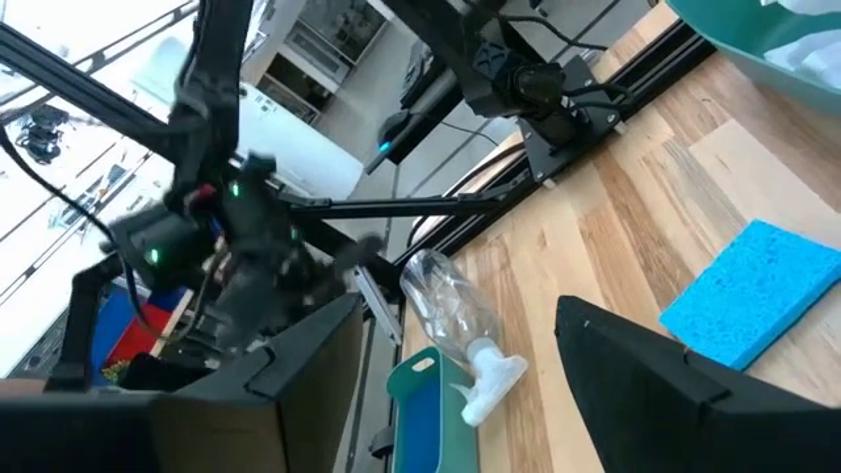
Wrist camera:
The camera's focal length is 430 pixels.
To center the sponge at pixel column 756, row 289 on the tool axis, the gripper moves 22 cm right and 8 cm down.
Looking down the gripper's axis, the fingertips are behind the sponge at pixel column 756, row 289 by 16 cm.
